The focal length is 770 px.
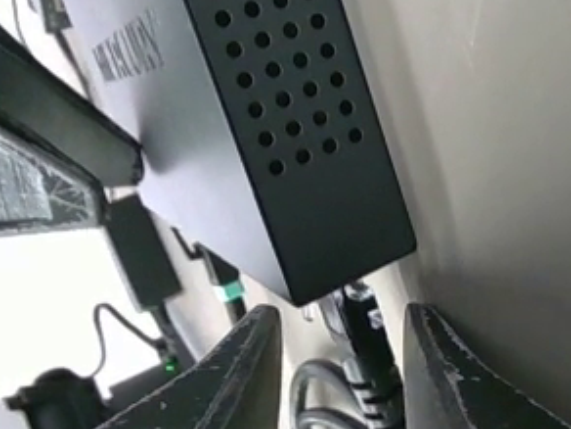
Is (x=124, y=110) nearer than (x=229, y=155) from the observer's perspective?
No

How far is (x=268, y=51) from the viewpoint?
0.413 ft

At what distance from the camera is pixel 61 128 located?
0.228 meters

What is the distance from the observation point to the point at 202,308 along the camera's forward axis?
460 millimetres

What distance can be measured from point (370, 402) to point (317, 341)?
7.6 centimetres

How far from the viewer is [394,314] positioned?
16.2cm

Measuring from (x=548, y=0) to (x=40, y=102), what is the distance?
17.5 cm

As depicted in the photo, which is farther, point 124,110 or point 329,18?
point 124,110

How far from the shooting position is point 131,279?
0.501 metres

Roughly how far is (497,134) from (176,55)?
0.213ft

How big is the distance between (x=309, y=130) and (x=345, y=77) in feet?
0.036

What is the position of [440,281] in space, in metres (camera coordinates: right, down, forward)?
(0.028, 0.012, 0.135)

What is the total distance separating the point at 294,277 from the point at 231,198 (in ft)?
0.072

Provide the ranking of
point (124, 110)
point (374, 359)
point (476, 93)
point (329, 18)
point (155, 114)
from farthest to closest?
point (124, 110)
point (155, 114)
point (374, 359)
point (329, 18)
point (476, 93)

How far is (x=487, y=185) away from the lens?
10.8 centimetres

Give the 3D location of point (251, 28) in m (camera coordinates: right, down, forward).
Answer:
(-0.005, -0.030, 0.125)

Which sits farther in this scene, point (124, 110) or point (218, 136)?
point (124, 110)

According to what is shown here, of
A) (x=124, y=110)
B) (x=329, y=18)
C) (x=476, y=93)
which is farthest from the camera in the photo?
(x=124, y=110)

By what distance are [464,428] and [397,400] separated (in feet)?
0.233

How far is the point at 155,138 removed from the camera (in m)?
0.199

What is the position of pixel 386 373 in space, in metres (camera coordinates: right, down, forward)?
(0.021, 0.032, 0.154)

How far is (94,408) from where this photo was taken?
602 millimetres

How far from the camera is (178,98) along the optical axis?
153 millimetres
